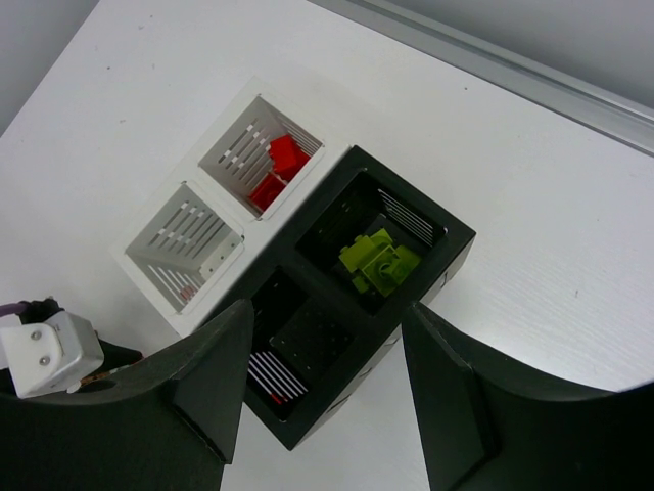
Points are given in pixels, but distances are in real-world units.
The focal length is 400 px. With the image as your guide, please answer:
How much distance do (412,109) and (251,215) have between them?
22.8 cm

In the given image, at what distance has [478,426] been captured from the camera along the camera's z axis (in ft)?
0.243

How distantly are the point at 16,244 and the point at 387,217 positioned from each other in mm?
483

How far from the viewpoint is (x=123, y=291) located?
0.465 meters

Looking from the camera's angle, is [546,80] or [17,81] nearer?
[546,80]

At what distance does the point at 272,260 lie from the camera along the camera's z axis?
0.290 meters

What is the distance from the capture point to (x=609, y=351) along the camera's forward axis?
0.342 meters

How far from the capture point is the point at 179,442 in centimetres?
7.7

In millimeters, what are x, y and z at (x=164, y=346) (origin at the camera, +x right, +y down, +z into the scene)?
(-187, 105, 439)

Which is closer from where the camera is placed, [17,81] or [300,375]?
[300,375]

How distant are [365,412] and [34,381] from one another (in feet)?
0.862

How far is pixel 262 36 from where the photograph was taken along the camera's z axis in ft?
1.610

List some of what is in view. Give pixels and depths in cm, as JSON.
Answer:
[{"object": "black bin", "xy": [455, 246], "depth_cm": 26.2}, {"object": "white bin", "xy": [240, 148], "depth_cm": 34.6}]

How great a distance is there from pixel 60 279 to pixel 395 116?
17.48 inches

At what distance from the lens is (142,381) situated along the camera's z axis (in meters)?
0.077

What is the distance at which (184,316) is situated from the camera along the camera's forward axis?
11.67 inches

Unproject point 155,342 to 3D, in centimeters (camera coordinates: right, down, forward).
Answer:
(-19.7, 10.1, 44.2)

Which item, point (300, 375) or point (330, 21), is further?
point (330, 21)
